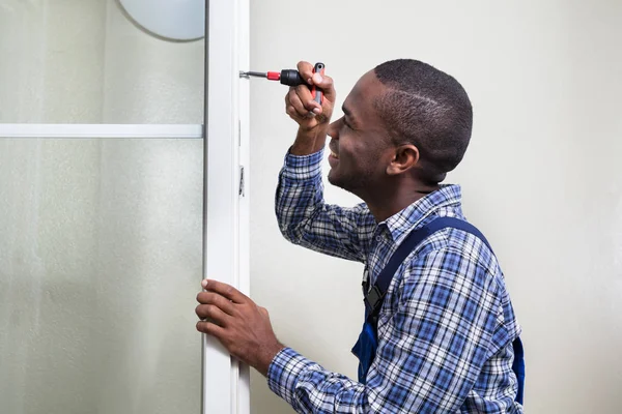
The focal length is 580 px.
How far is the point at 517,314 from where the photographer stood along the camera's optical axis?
146 centimetres

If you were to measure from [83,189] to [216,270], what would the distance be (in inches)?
9.5

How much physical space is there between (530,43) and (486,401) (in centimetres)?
99

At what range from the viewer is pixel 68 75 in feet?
2.88

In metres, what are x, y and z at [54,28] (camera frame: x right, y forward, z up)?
(-0.39, 0.88, 0.27)

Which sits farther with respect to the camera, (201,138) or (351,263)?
(351,263)

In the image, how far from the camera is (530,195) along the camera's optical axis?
4.78ft

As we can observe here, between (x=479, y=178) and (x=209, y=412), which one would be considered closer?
(x=209, y=412)

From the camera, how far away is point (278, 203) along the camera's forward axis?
44.5 inches

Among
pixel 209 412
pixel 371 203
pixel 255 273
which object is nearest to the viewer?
pixel 209 412

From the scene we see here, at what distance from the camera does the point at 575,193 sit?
146 cm

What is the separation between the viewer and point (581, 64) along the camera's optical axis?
1.48 metres

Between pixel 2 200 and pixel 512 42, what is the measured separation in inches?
47.6

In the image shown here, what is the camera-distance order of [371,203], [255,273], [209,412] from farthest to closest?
[255,273]
[371,203]
[209,412]

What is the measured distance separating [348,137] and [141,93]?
333 mm

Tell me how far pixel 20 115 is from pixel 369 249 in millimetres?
633

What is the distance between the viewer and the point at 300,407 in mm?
838

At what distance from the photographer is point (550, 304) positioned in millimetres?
1460

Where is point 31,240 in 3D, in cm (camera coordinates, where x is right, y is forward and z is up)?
(-42, 88, -5)

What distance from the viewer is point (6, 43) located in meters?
0.89

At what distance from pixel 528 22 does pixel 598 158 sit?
0.39 m

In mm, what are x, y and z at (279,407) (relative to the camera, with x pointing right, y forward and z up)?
(-78, 1429, -493)

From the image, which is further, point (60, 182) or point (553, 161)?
point (553, 161)
